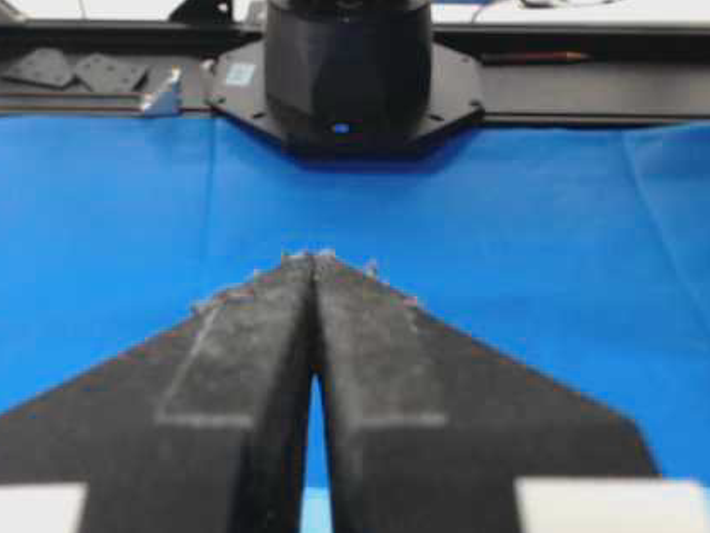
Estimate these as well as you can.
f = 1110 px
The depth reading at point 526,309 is 25 in.
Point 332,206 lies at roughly 29 in from the camera.
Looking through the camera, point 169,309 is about 25 in away.
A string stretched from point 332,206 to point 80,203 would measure 7 in.
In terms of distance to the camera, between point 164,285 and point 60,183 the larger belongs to point 60,183.
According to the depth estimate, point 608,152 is 32 in from the camera.
